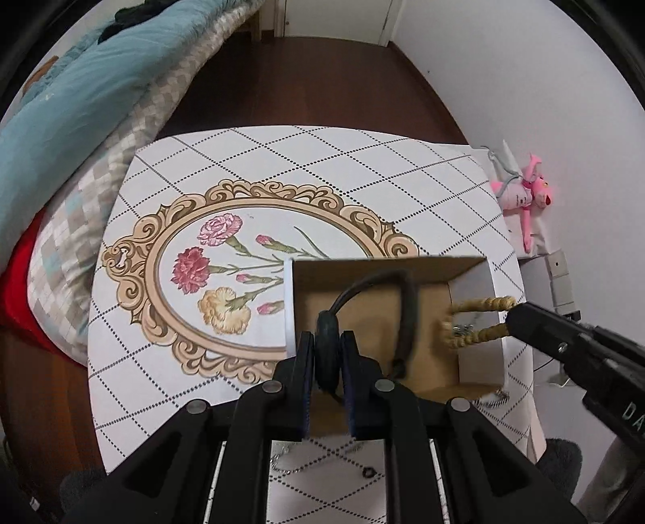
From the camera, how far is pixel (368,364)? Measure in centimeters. 9.3 cm
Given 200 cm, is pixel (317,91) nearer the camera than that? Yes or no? Yes
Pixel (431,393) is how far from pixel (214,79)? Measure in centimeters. 160.4 cm
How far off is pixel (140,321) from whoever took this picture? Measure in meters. 0.200 m
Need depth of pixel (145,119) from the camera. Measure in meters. 0.296 m
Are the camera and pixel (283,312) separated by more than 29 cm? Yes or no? No
